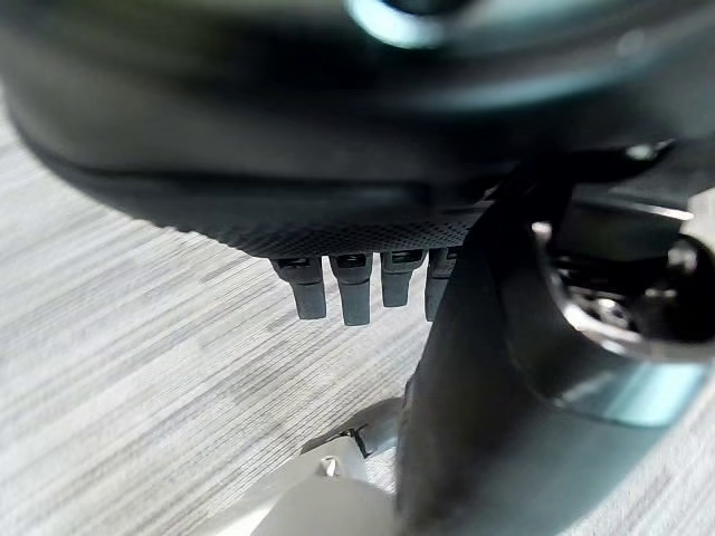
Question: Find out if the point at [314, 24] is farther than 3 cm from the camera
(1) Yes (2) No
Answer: 1

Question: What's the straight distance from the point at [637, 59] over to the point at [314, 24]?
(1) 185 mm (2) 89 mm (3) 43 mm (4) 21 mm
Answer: 3

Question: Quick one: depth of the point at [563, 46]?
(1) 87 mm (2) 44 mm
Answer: 2

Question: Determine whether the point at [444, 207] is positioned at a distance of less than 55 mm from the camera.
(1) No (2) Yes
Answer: 1

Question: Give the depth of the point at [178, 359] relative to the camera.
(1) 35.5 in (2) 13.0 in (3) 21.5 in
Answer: 3

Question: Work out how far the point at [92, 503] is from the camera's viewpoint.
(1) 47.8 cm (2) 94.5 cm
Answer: 1

